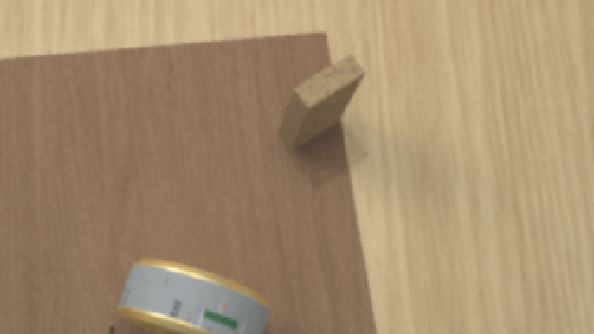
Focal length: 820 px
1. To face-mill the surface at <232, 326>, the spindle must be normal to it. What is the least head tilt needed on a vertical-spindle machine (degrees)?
34°
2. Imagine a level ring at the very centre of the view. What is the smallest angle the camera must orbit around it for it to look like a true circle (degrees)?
18°
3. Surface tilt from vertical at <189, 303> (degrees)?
87°
